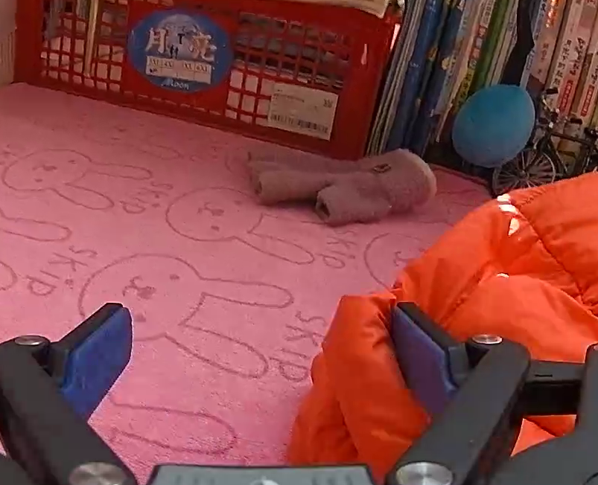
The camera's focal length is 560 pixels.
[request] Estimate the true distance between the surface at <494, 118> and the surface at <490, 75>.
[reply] about 47 mm
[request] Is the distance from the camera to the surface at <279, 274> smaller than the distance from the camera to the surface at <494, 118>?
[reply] yes
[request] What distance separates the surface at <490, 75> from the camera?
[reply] about 454 mm
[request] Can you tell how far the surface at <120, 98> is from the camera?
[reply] about 504 mm
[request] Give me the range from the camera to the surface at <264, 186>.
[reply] about 379 mm
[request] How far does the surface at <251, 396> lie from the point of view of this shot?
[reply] about 232 mm
